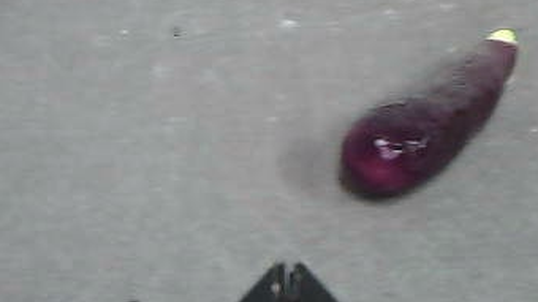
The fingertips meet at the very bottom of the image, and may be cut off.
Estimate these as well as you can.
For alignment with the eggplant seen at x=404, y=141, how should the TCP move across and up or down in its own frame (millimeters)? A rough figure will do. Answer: 51mm right, 37mm down
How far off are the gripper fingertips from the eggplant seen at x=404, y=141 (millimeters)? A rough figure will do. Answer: 190mm
